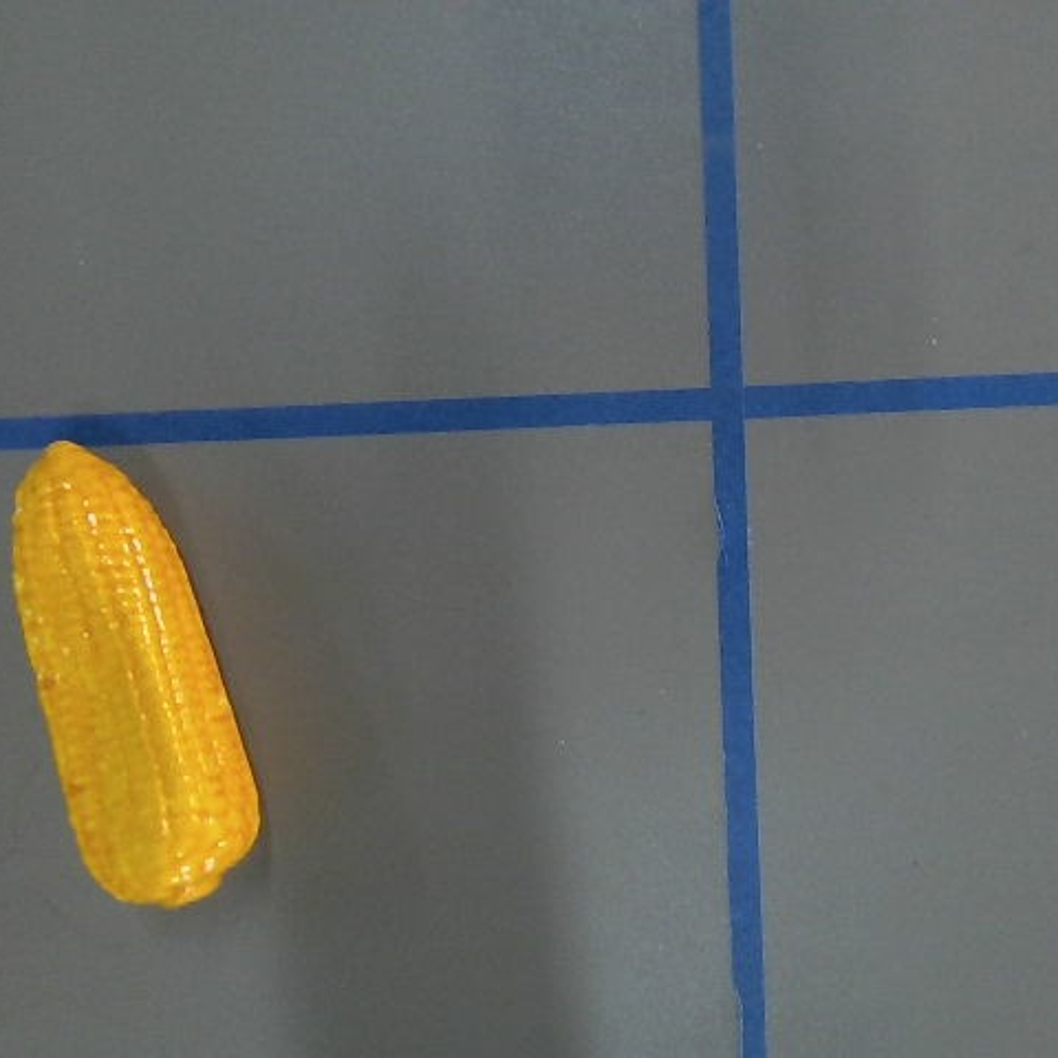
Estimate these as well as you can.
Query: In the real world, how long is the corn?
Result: roughly 13.7 centimeters
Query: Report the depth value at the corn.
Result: roughly 28.0 centimeters
